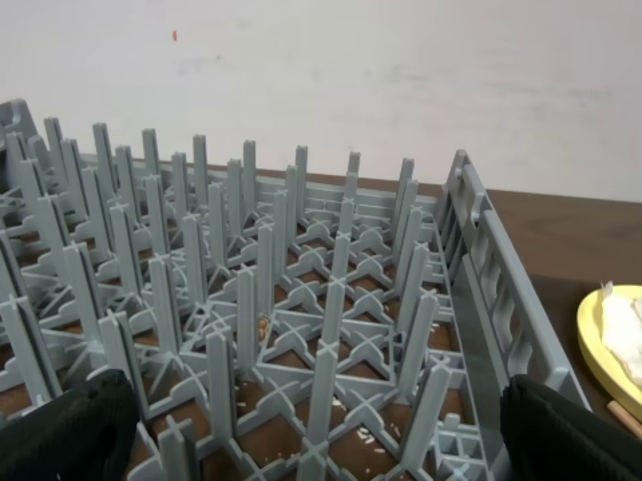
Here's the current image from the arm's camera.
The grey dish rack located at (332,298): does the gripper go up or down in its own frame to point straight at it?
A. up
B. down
B
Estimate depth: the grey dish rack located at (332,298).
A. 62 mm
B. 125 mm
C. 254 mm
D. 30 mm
C
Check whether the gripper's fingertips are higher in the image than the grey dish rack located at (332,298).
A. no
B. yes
A
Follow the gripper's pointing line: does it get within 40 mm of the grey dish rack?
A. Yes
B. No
B
